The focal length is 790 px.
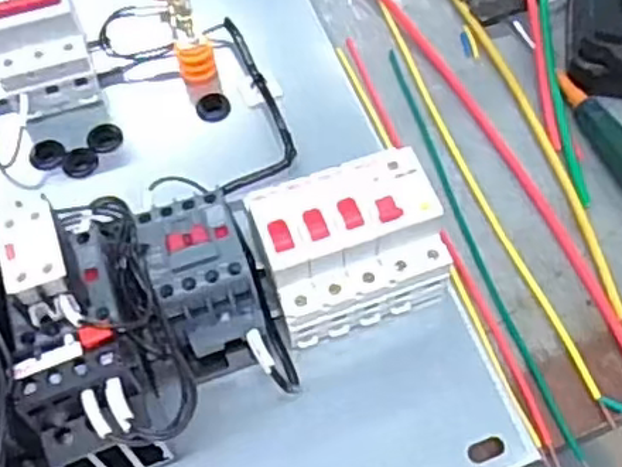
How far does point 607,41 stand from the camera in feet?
1.62

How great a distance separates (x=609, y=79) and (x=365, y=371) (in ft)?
0.83

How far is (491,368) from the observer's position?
16.62 inches

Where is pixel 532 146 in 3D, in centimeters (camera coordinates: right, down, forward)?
(14.4, -5.6, 50.0)

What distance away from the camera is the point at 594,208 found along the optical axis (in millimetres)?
479

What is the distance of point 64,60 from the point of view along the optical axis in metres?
0.49

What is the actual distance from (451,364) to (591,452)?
206 mm

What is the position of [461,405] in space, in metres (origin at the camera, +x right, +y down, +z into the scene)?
(0.080, 0.089, 0.408)

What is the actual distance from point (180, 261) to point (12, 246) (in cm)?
7.2

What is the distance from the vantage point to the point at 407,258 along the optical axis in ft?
1.32

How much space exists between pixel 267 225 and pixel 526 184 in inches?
7.35

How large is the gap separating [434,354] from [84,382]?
0.19 meters

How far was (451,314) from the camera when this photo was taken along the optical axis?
1.438 ft

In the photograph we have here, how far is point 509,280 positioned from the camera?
45.7 cm

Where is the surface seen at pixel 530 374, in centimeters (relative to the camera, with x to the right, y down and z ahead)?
(12.2, 7.7, 42.7)

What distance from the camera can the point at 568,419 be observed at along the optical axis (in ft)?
1.36

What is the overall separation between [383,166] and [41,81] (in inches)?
8.80

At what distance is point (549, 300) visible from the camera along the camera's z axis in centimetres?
44.8
